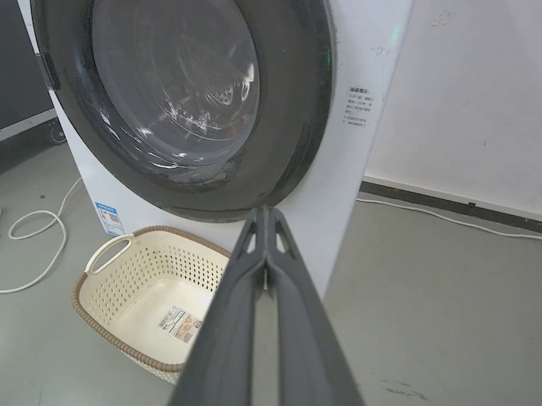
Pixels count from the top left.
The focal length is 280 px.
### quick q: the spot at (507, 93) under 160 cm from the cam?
Yes.

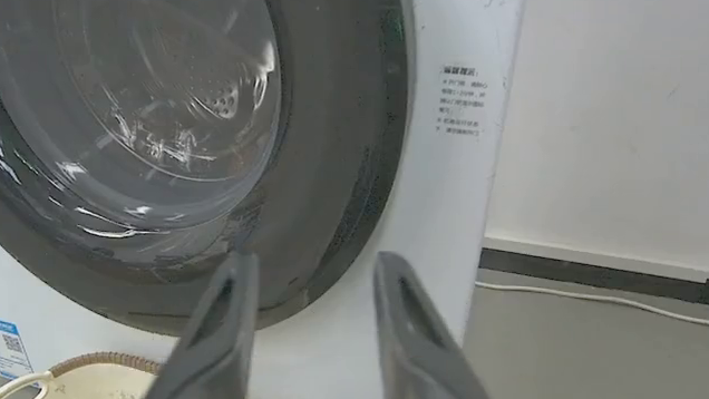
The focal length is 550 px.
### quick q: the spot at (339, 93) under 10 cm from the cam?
No.

